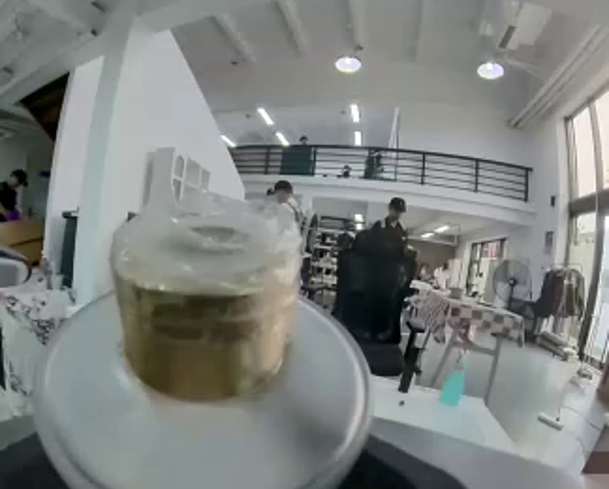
(1) Give me the range from the camera to pixel x=23, y=46.
Options: 1.54 meters | 2.21 meters
Solution: 1.54 meters
(2) Given pixel x=365, y=234 and pixel x=91, y=173, return the one closer to the camera.
Options: pixel x=365, y=234 | pixel x=91, y=173
Solution: pixel x=91, y=173
(3) If you measured from the camera, would pixel x=205, y=140 or pixel x=40, y=76 be closer?
Options: pixel x=40, y=76 | pixel x=205, y=140
Solution: pixel x=40, y=76
(4) Is pixel x=8, y=198 less than 1 meter from the camera?
Options: Yes | No
Solution: No
(5) What's the length of the vector from pixel x=40, y=76 to pixel x=179, y=12?
Options: 6.09 meters | 3.26 meters | 0.93 meters | 1.74 meters
Solution: 1.74 meters
(6) Pixel x=179, y=12 — depth?
Options: 0.88 meters | 1.45 meters
Solution: 1.45 meters
(7) Between pixel x=91, y=173 and pixel x=8, y=198, what's the distance?
Options: 3.84 meters | 2.31 meters | 6.36 meters | 10.54 meters
Solution: 2.31 meters
